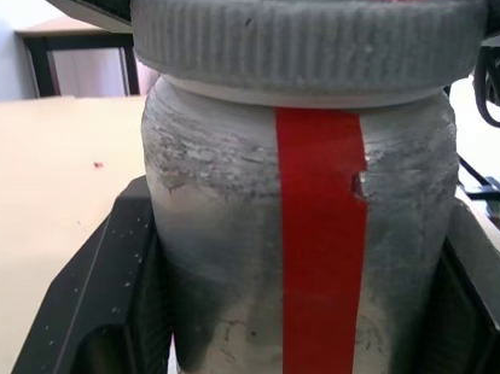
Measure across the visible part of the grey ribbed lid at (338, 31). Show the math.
Actual size ≈ 4.5 cm
Edge pixels: (133, 24), (482, 36)
Size in the image = sqrt((482 - 133)^2 + (36 - 24)^2) = 349 px
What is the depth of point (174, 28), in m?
0.057
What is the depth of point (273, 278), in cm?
6.0
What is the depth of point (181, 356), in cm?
7.8
